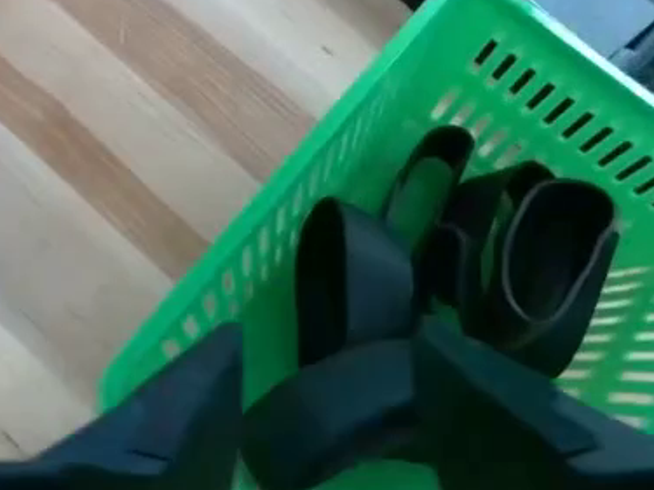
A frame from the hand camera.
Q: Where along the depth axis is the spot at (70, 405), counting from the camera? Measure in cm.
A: It's about 15.8cm away.
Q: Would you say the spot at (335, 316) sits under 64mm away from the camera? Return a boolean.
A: false
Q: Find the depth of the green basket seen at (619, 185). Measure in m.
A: Maybe 0.183m.
